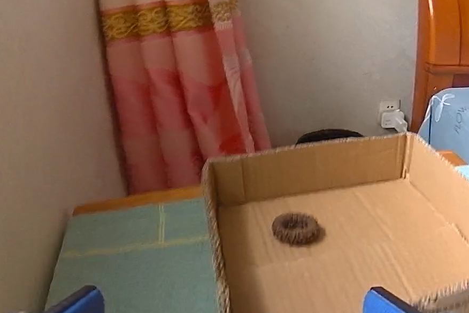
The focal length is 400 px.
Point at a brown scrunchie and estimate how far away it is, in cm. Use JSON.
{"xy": [293, 228], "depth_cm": 38.1}
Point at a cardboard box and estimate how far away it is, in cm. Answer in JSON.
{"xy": [406, 226], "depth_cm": 38.5}
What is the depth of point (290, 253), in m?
0.369
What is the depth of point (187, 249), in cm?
40.8
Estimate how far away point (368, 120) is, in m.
1.342
